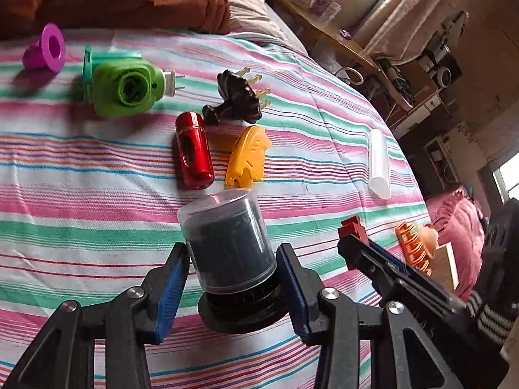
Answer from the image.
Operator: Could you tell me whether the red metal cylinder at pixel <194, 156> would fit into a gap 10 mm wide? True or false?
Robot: false
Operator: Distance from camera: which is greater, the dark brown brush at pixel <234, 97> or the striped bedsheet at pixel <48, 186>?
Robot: the dark brown brush
